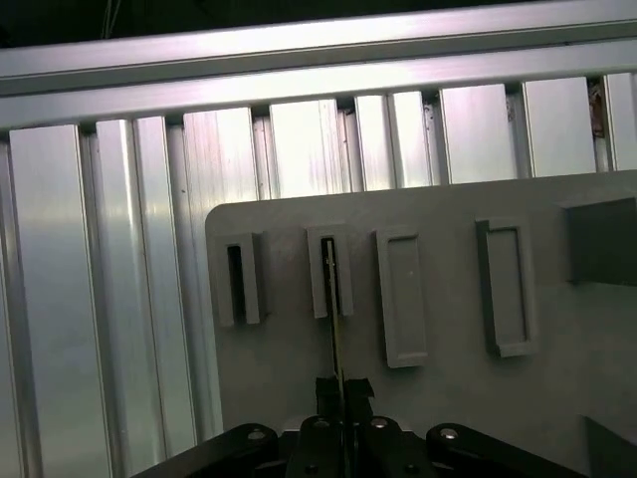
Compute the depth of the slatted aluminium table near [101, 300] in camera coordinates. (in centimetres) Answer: 18.0 centimetres.
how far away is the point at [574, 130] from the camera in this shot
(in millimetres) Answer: 183 millimetres.
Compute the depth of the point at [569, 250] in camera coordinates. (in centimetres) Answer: 17.4 centimetres.
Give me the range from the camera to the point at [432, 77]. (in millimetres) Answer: 182 millimetres.
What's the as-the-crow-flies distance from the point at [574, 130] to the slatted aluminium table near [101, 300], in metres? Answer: 0.235 metres.
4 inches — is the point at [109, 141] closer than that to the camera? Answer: Nope.
